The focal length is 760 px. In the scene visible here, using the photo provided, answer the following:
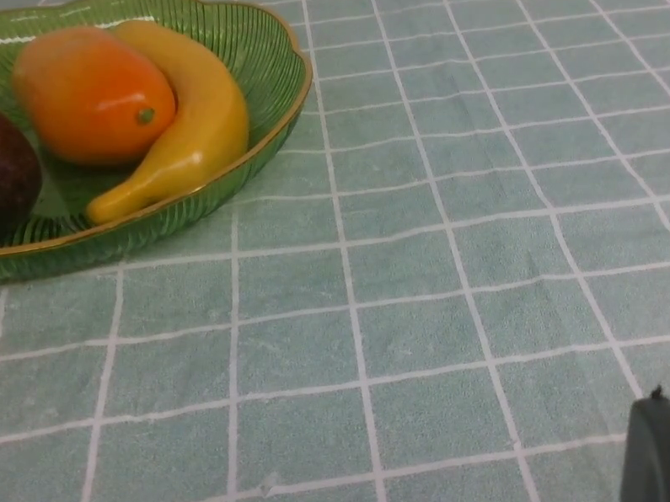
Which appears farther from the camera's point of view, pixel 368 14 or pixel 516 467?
pixel 368 14

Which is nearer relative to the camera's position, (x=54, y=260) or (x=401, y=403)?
(x=401, y=403)

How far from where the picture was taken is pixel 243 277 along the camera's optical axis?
32.9 centimetres

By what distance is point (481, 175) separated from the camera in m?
0.366

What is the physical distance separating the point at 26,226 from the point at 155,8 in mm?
172

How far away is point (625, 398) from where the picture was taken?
25.8 centimetres

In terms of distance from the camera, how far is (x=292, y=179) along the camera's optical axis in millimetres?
380

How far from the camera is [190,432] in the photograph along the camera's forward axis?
0.889 ft

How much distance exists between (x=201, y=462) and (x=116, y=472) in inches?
1.12

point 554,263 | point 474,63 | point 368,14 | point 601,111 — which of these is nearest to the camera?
point 554,263

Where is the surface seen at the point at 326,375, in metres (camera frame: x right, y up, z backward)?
(-0.003, -0.046, -0.282)

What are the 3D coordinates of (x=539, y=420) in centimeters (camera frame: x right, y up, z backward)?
(7.0, -5.8, -25.6)

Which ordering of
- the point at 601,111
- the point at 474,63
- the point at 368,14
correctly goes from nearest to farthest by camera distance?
the point at 601,111, the point at 474,63, the point at 368,14

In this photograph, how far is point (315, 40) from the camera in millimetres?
496

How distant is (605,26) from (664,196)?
0.176 m

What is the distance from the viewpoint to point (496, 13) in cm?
49.8

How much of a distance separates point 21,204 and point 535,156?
238mm

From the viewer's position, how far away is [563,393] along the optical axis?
263mm

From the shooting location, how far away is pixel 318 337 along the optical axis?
0.977ft

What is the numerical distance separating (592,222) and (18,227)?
10.26 inches

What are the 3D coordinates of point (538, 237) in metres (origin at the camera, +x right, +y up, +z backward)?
(0.088, 0.006, -0.326)

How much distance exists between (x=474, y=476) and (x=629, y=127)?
22.2 cm
